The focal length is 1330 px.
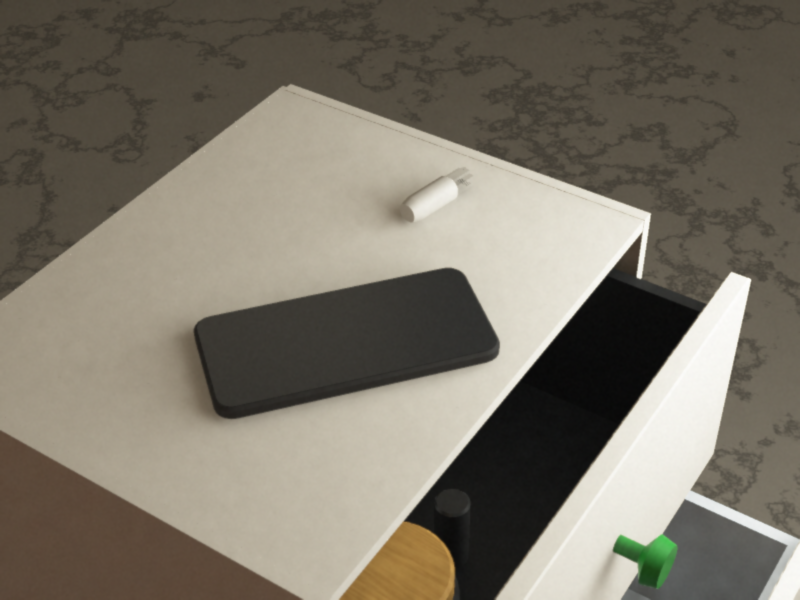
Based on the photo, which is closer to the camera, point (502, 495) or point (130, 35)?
point (502, 495)

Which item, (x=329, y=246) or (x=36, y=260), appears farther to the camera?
(x=36, y=260)

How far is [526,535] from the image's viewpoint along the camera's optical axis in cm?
77.4

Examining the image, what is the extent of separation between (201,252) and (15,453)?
0.157 metres

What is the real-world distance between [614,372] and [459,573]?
16.0 centimetres

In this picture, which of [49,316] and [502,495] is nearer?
[49,316]

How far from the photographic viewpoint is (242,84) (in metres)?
2.017

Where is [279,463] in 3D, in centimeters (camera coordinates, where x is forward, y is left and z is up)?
(61.7, 5.6, -7.6)

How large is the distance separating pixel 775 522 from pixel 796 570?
0.633 m

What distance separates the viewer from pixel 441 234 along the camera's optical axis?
0.743 m

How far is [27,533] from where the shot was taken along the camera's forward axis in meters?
0.690

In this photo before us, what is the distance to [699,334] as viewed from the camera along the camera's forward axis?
27.27 inches

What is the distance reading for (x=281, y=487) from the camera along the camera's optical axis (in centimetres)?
60.6

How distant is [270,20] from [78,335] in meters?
1.551

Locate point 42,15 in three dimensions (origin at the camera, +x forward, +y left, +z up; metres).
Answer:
(2.182, 0.588, 0.468)

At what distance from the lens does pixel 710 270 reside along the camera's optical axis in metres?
1.678

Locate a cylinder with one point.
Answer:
(453, 523)

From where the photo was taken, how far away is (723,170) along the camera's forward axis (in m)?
1.837
